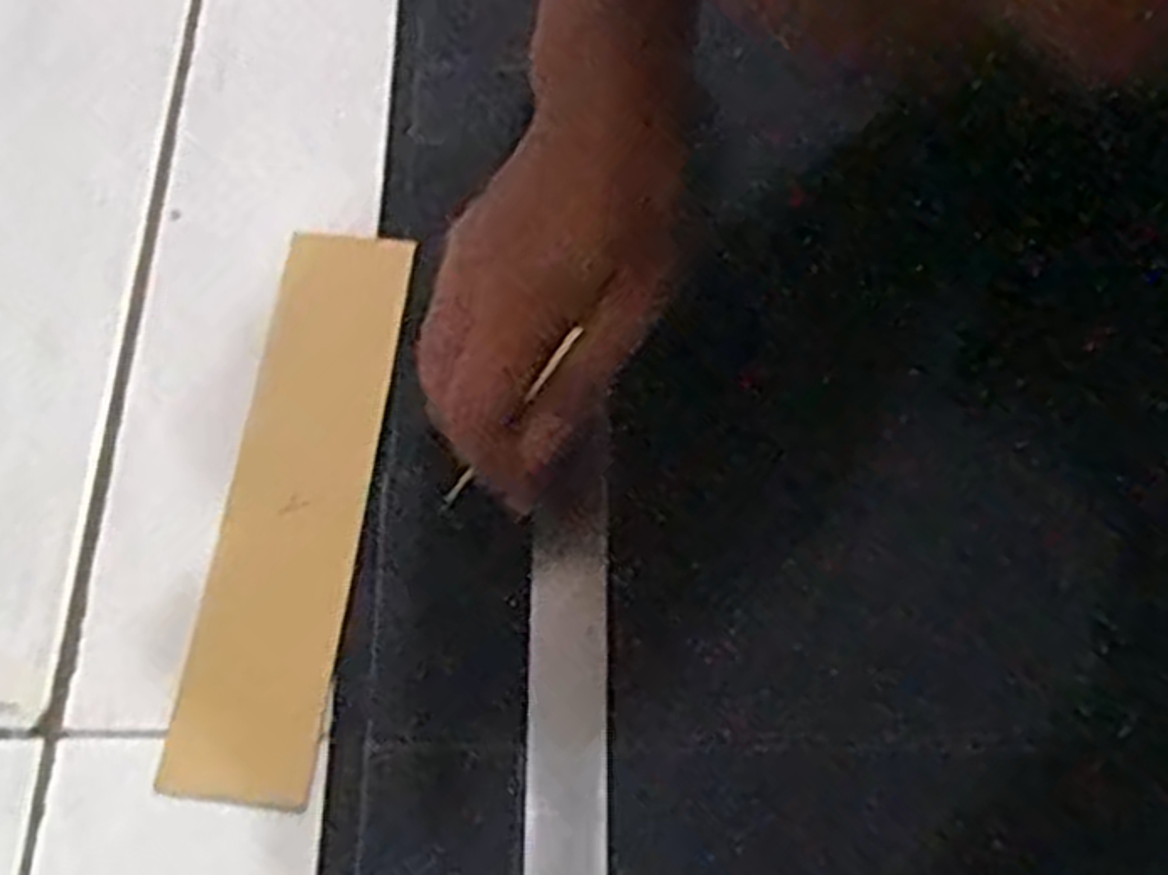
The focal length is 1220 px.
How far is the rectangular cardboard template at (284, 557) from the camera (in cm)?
45.0
